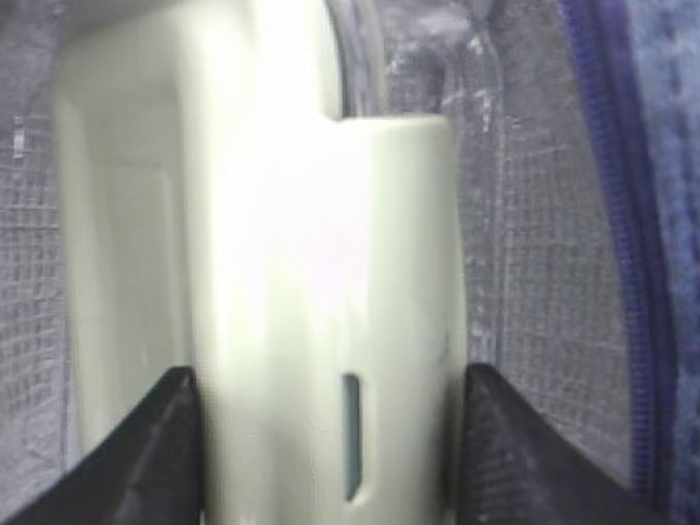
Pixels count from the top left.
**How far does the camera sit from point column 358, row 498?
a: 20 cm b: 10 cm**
b

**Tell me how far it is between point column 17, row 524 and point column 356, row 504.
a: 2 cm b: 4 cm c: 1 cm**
b

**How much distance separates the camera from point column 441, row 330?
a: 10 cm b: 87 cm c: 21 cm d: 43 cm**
a

